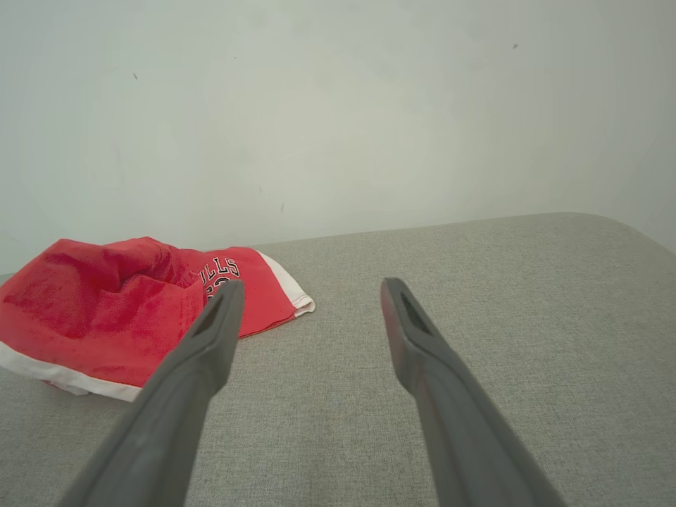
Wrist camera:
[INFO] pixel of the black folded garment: not visible
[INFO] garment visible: yes
